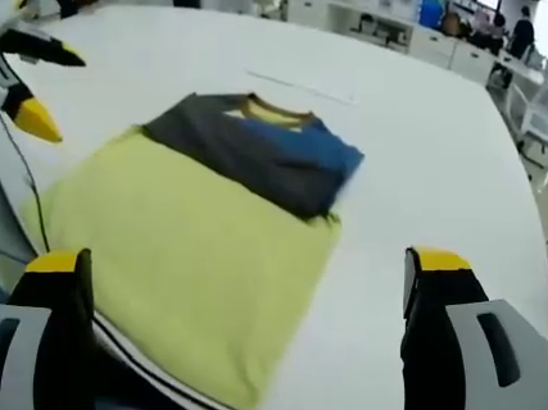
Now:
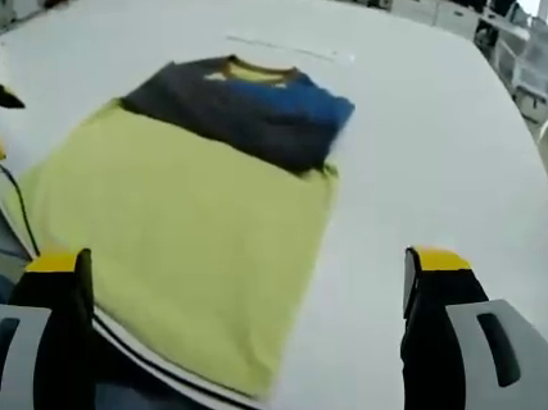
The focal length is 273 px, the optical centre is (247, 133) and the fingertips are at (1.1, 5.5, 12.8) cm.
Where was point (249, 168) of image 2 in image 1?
[259, 210]
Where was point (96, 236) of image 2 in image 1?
[109, 255]
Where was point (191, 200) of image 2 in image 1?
[203, 234]
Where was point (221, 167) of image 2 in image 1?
[233, 206]
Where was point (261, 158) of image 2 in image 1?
[271, 201]
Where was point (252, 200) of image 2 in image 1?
[259, 240]
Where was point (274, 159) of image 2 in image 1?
[283, 203]
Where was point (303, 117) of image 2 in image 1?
[314, 163]
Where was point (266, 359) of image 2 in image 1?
[257, 380]
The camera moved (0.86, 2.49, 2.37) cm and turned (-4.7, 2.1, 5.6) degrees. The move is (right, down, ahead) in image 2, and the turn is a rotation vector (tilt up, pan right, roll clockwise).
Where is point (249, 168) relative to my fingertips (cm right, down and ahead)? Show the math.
Same point in image 1: (259, 210)
Lens distortion: too large to triangulate
Depth ≈ 30.1 cm
Right of the camera = (x − centre x) × depth / focal length = (249 − 247) × 30.1 / 273 = 0.2 cm
Down from the camera = (y − centre y) × depth / focal length = (168 − 133) × 30.1 / 273 = 3.9 cm
Offset = (right, down, depth) − fingertips = (0.2, 3.9, 30.1) − (1.1, 5.5, 12.8) = (-0.9, -1.6, 17.3) cm
Is that point where the fingertips would close? no
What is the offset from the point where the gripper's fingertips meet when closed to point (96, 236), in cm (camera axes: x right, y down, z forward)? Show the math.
Same point in image 1: (109, 255)
Lens distortion: too large to triangulate
Depth ≈ 22.8 cm
Right of the camera ≈ -15.0 cm
Down from the camera ≈ 10.2 cm
Offset = (right, down, depth) − fingertips = (-15.0, 10.2, 22.8) − (1.1, 5.5, 12.8) = (-16.1, 4.7, 10.0) cm
Is that point where the fingertips would close? no
